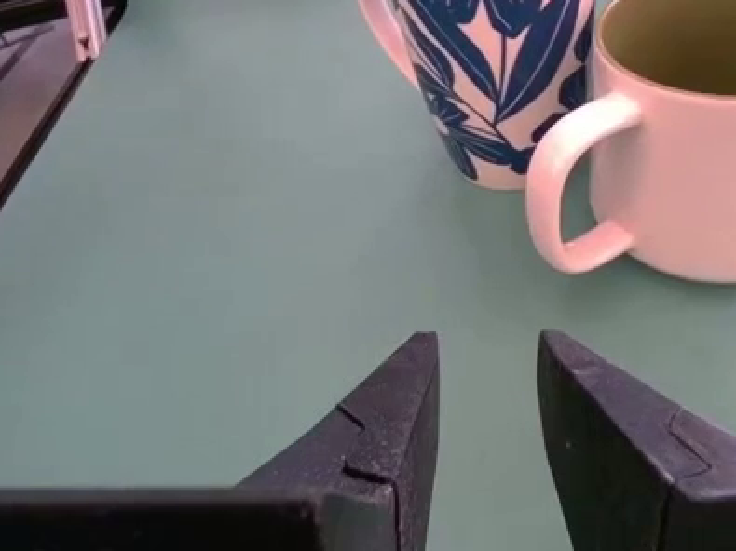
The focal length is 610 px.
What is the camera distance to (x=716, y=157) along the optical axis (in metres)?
0.173

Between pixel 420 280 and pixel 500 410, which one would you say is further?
pixel 420 280

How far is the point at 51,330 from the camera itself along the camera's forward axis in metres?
0.313

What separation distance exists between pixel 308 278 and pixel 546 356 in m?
0.198

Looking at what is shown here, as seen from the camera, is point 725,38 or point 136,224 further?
point 136,224

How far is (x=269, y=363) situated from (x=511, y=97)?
14.8 cm

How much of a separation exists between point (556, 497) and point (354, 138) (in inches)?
9.07

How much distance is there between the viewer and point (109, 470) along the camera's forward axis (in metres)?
0.247

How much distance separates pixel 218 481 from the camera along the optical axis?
0.230 metres

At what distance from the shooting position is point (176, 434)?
0.819ft

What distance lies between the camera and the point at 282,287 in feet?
0.941

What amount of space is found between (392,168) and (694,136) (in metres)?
0.173

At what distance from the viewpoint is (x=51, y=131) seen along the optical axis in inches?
18.02

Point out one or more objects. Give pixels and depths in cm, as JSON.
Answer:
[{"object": "blue-flowered mug", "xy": [476, 41], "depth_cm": 22.5}]

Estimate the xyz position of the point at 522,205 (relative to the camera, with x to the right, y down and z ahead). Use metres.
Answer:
(0.072, -0.033, 0.278)

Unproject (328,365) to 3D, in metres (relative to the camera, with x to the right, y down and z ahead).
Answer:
(-0.015, 0.036, 0.250)

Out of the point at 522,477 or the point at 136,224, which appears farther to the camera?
the point at 136,224

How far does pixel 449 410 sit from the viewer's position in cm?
22.0
